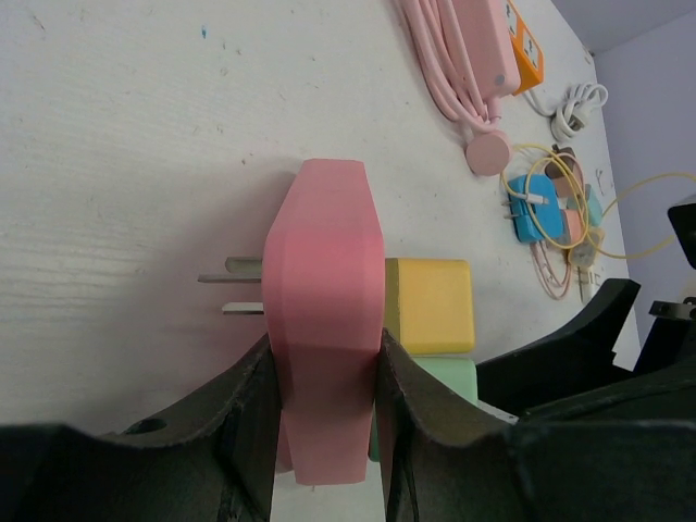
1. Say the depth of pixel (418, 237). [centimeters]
The depth is 29.4 cm.
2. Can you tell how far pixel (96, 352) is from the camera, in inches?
5.8 in, roughly.
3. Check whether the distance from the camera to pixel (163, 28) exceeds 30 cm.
no
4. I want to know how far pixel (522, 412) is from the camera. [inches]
9.3 in or so.
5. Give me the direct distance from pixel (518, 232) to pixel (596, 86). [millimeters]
Looks like 359 mm.
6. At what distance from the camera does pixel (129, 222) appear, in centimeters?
16.2 cm or so.
